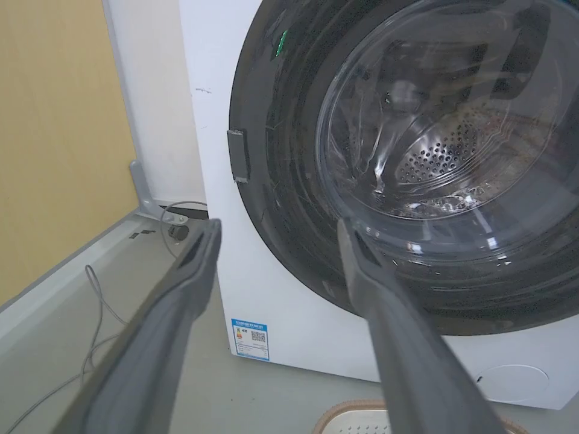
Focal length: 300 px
(1) The spot at (x=509, y=150) or the spot at (x=71, y=221), which one's closer?
Solution: The spot at (x=509, y=150), by the look of it.
(2) How much farther from the viewer is the spot at (x=73, y=234) than the spot at (x=257, y=126)?
Solution: 502 mm.
(3) Compute the depth of the washing machine door at (x=506, y=301) in camera coordinates.
Solution: It's about 355 mm away.
(4) Need the farther of the spot at (x=529, y=105) and the spot at (x=19, y=227) from the camera.
Solution: I'd go with the spot at (x=19, y=227).
(5) What's the z-distance of the spot at (x=430, y=210) from the camera?
Solution: That's 403 mm.
(6) I'm wondering how far the washing machine door at (x=506, y=301) is from the spot at (x=430, y=210).
Solution: About 141 mm.
